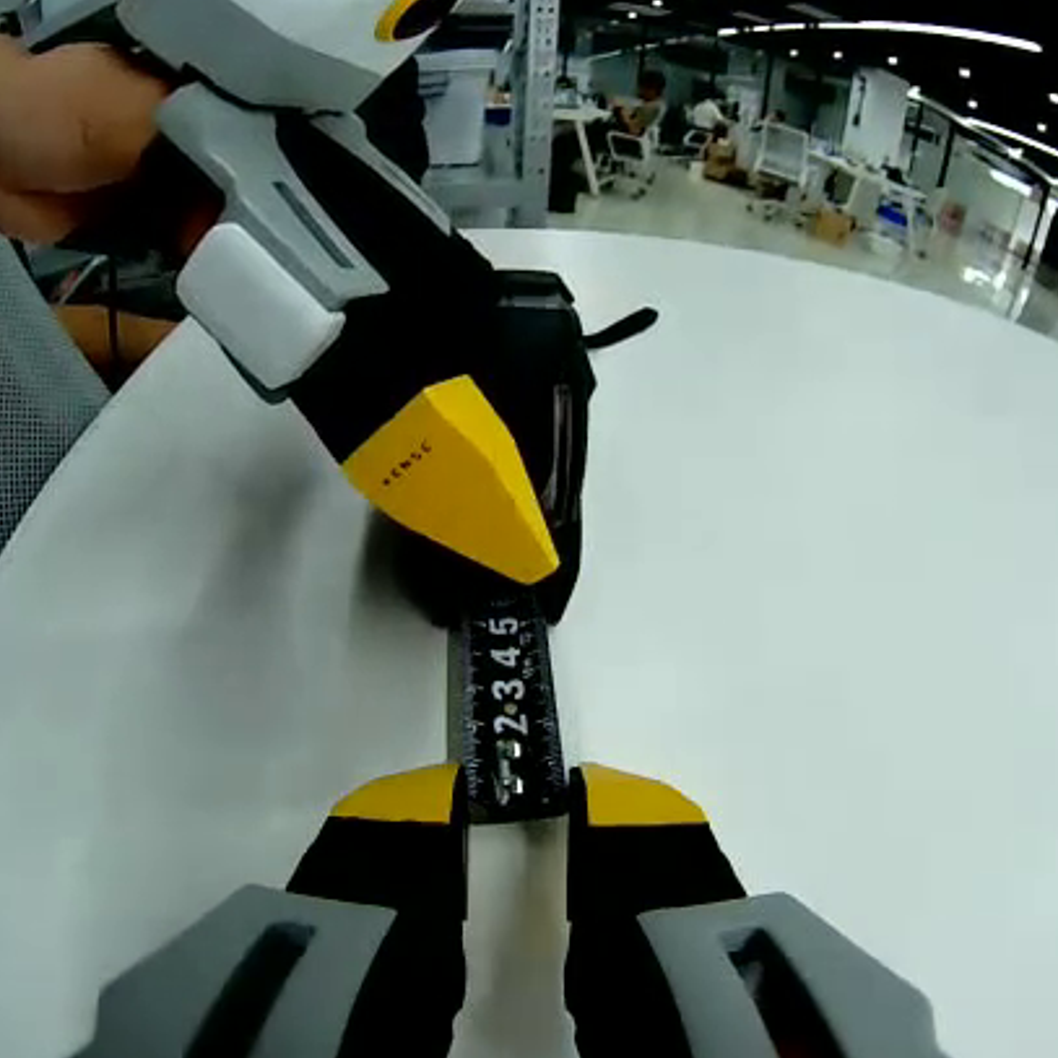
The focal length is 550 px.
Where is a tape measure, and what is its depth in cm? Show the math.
Position in the image: (500, 645)
Edges: (458, 715), (556, 702)
Apparent span = sqrt((556 - 458)^2 + (715 - 702)^2) = 99 px
True span: about 2.3 cm
Distance = focal length * true span / apparent span = 550 * 2.3 / 99 = 12.8 cm
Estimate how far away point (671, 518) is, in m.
0.20
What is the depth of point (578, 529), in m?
0.15
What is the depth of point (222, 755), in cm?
12.4
